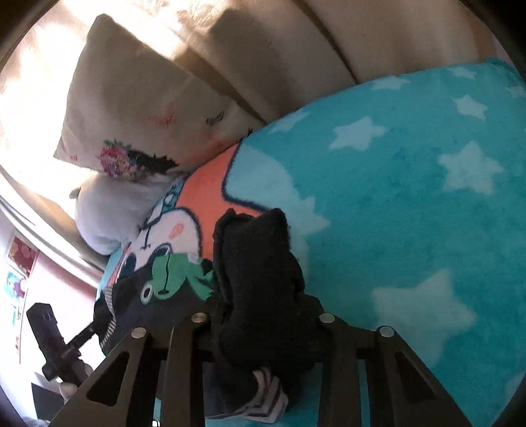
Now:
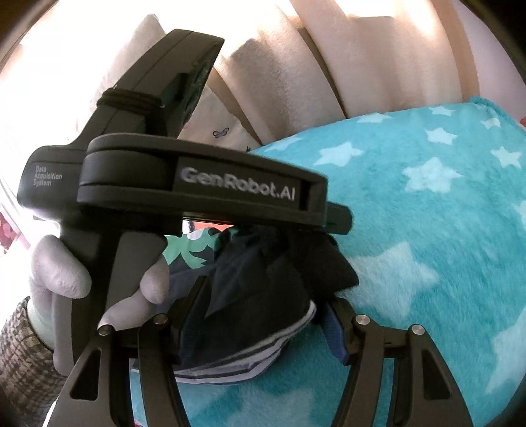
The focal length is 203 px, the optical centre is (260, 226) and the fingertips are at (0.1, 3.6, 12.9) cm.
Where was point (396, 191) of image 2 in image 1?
[433, 190]
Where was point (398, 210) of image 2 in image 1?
[437, 218]
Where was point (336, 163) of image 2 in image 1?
[355, 146]
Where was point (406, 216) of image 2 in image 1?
[446, 229]
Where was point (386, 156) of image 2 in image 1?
[415, 137]
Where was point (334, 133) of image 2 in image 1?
[347, 105]
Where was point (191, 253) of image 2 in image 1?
[197, 279]
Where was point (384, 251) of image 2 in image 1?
[421, 281]
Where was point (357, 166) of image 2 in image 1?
[381, 150]
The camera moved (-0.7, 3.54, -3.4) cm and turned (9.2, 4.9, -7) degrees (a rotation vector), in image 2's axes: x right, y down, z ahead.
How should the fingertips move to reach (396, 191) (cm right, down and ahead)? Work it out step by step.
Match in image 1: (433, 190)
Lens distortion: significant, but it mostly cancels in the depth
Without the rotation = (433, 190) rotated by (-9.2, -4.9, 7) degrees = (405, 243)
Disparity in y = 243 - 191 = 52 px
Pixels from centre = 243 - 226 = 17 px
Depth = (focal length · move down - pixels from centre · move ahead) / disparity = (203 · 3.54 - 17 · (-3.4)) / 52 = (718.62 - (-57.8)) / 52 = 776.42 / 52 = 14.9 cm
Right of the camera ≈ 12.1 cm
Down from the camera ≈ -3.0 cm
From the fingertips = (right, down, depth) - fingertips = (12.1, -3.0, 14.9) - (0.1, 3.6, 12.9) = (12.0, -6.6, 2.0) cm
Between the fingers? no
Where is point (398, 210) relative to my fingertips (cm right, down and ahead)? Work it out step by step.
Match in image 1: (437, 218)
Lens distortion: too large to triangulate
Depth by eye ≈ 12.8 cm
Right of the camera ≈ 10.6 cm
Down from the camera ≈ -1.2 cm
From the fingertips = (right, down, depth) - fingertips = (10.6, -1.2, 12.8) - (0.1, 3.6, 12.9) = (10.5, -4.8, -0.1) cm
Between the fingers? no
